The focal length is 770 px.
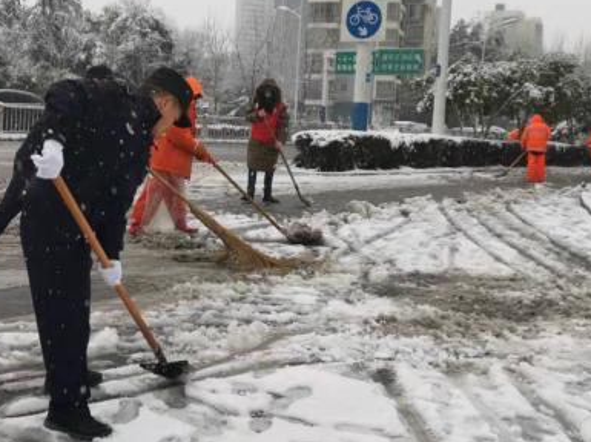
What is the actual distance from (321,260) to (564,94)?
25106 mm

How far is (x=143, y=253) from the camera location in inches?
272

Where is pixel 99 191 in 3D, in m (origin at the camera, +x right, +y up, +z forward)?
(-0.78, 0.12, 3.00)

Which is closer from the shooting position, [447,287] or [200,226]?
[447,287]

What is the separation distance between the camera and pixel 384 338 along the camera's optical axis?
4.76 m

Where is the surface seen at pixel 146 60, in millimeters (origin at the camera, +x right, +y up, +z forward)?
(-7370, 7968, 37456)

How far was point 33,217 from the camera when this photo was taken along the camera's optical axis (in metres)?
2.86

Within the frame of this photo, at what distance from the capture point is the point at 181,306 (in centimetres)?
513

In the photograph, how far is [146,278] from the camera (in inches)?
234

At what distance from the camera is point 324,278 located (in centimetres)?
626

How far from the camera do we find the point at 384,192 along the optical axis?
1336 centimetres

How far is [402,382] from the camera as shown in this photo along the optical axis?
403cm

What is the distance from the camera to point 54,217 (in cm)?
285

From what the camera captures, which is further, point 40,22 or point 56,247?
point 40,22

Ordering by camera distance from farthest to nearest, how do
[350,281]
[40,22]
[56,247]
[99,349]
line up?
[40,22]
[350,281]
[99,349]
[56,247]

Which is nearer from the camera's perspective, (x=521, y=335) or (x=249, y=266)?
(x=521, y=335)

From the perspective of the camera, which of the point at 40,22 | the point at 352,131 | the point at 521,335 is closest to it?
the point at 521,335

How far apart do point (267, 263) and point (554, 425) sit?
3.11m

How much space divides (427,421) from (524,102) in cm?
2658

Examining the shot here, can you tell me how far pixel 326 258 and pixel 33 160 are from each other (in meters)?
4.56

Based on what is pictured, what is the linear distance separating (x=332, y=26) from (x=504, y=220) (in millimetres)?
59587

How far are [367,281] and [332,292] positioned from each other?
576 mm

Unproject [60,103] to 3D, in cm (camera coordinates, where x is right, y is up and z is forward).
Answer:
(-89, 44, 282)
